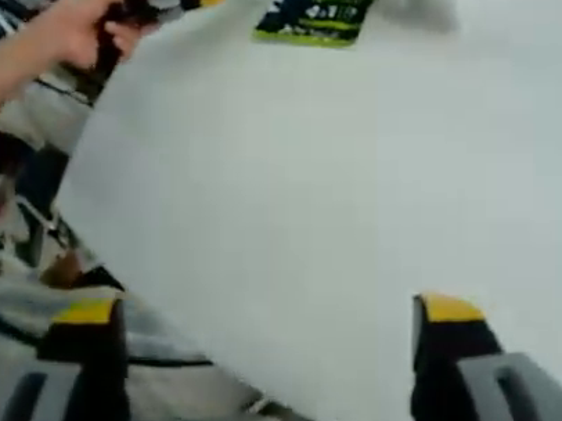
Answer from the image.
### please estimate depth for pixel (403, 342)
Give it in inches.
Roughly 6.0 inches.

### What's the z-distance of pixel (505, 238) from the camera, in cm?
That's 13.9 centimetres.

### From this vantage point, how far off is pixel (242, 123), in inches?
Roughly 9.4 inches from the viewpoint.

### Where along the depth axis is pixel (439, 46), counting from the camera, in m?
The camera is 0.179 metres from pixel (439, 46).

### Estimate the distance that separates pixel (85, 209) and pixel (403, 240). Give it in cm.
approx 36.0 centimetres

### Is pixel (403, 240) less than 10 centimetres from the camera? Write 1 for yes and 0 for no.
0

